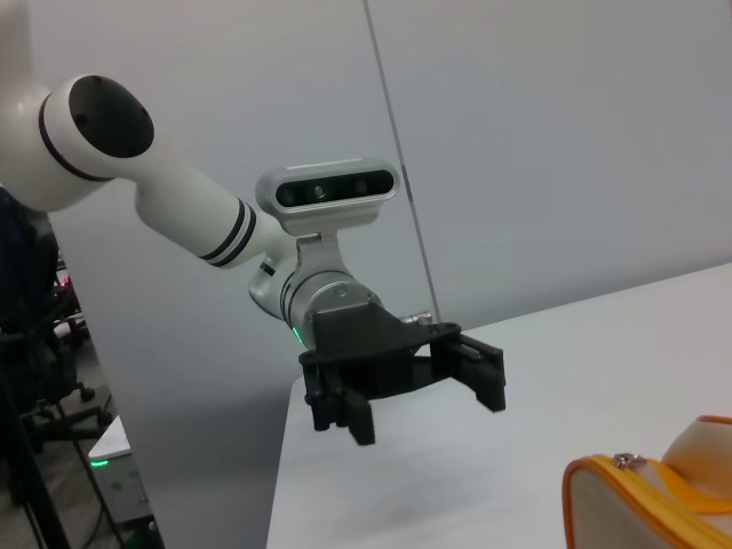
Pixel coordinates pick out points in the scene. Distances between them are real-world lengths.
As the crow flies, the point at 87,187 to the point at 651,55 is 656 mm.
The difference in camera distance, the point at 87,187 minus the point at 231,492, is -423 mm.
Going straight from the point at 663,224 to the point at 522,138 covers 214 mm.
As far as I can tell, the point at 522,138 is 840 mm from the camera.
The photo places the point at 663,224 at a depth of 876 mm.
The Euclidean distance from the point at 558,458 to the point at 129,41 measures 630 mm.
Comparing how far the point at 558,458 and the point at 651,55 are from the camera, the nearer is the point at 558,458.
